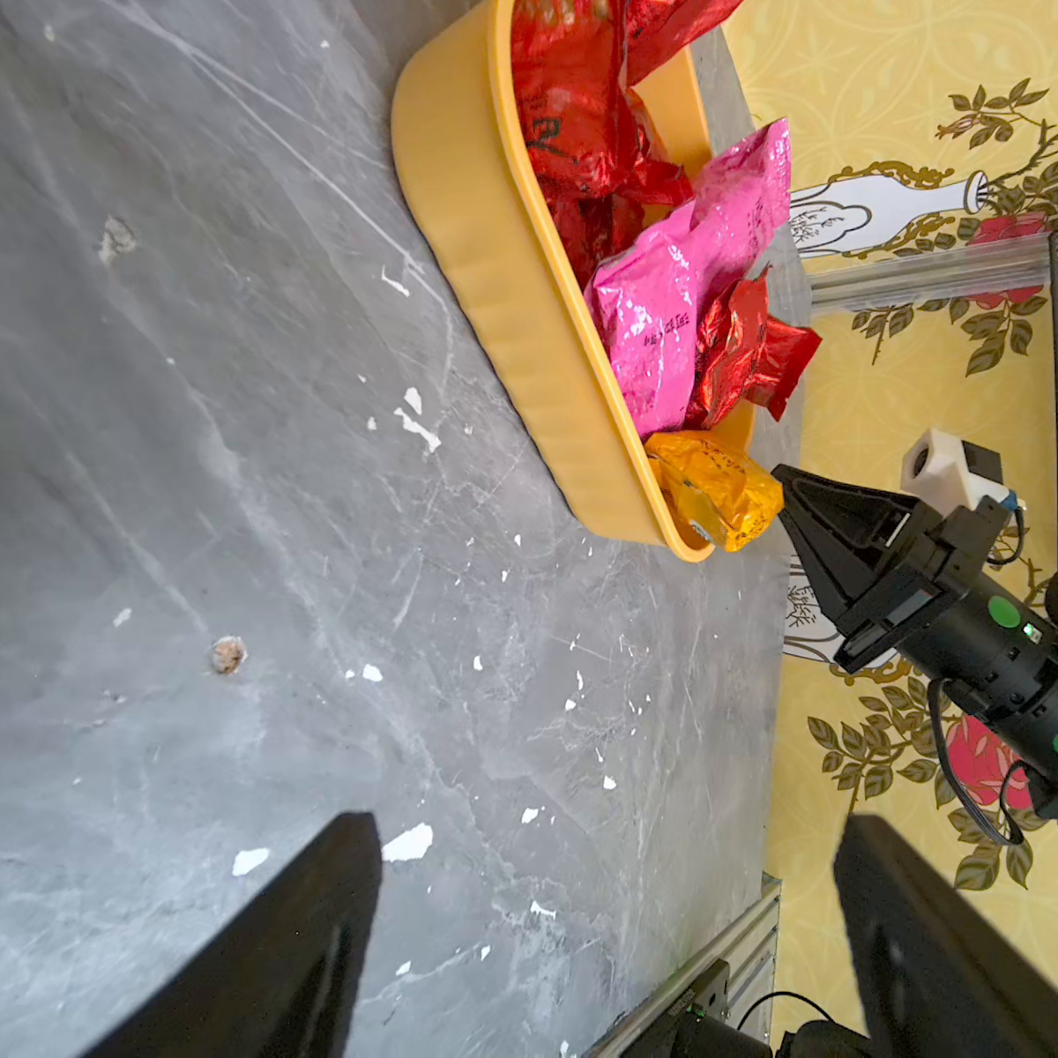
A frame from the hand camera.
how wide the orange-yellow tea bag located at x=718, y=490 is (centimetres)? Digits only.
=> 3.7
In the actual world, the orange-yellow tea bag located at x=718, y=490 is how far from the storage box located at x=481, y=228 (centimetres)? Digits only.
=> 14.0
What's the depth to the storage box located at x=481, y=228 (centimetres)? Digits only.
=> 20.1
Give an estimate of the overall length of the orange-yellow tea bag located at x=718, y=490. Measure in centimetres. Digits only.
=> 6.5
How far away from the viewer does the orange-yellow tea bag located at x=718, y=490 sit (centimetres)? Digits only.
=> 26.5
